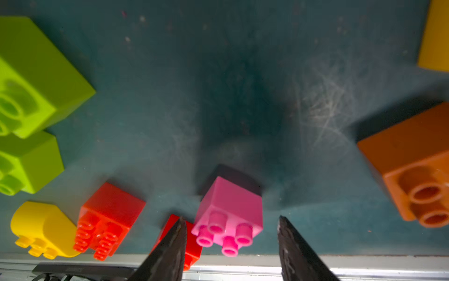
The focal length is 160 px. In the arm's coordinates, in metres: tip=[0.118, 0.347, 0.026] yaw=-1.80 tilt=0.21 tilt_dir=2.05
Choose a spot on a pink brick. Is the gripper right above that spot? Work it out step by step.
Pink brick: pixel (228, 209)
Spot straight below the gripper: (227, 228)
Gap right in the image ≈ 0.001 m
Gap up in the image ≈ 0.023 m
Image right, in the arm's axes = (cos(yaw), sin(yaw)) = (cos(-1.80), sin(-1.80)) = (-0.227, -0.974)
Image up, in the arm's axes = (-sin(yaw), cos(yaw)) = (0.974, -0.227)
Move = gap right × image right + gap up × image up = 0.001 × (-0.227, -0.974) + 0.023 × (0.974, -0.227) = (0.022, -0.006) m
Target = tip + move = (0.118, 0.347) + (0.022, -0.006) = (0.140, 0.341) m
Length of the move = √(0.022² + (-0.006)²) = 0.023 m
Lined up (within 0.02 m)? 0.023 ≥ 0.02, so no
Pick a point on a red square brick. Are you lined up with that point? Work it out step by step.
Red square brick: pixel (193, 254)
Spot straight below the gripper: (227, 228)
Gap right in the image ≈ -0.023 m
Gap up in the image ≈ -0.030 m
Image right, in the arm's axes = (cos(yaw), sin(yaw)) = (cos(-1.80), sin(-1.80)) = (-0.227, -0.974)
Image up, in the arm's axes = (-sin(yaw), cos(yaw)) = (0.974, -0.227)
Move = gap right × image right + gap up × image up = -0.023 × (-0.227, -0.974) + (-0.030) × (0.974, -0.227) = (-0.024, 0.029) m
Target = tip + move = (0.118, 0.347) + (-0.024, 0.029) = (0.094, 0.376) m
Length of the move = √((-0.024)² + 0.029²) = 0.038 m
Lined up (within 0.02 m)? 0.038 ≥ 0.02, so no
